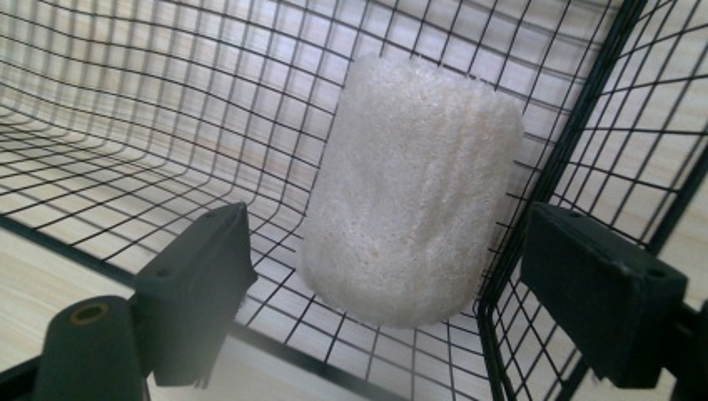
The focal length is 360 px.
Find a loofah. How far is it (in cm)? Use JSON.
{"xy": [406, 196], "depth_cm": 10.6}
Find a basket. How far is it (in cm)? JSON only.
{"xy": [167, 96], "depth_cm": 18.6}
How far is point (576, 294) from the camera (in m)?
0.074
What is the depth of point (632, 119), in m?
0.141
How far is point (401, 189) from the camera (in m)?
0.106
